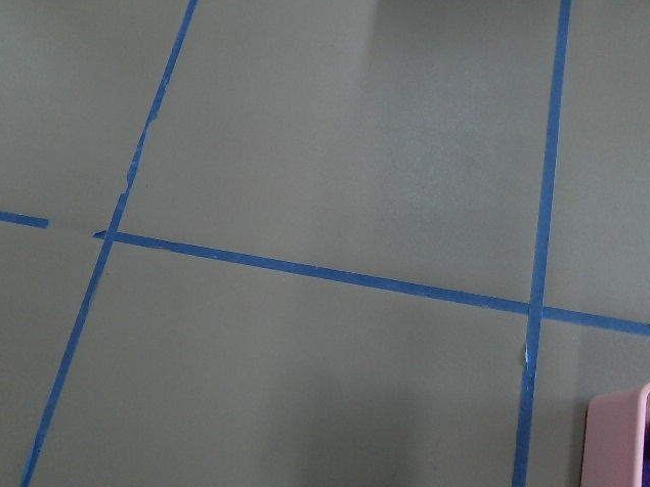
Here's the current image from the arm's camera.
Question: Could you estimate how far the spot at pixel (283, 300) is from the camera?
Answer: Roughly 0.426m.

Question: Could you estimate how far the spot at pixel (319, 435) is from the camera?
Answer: Roughly 0.389m.

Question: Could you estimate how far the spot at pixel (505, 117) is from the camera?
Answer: Roughly 0.446m.

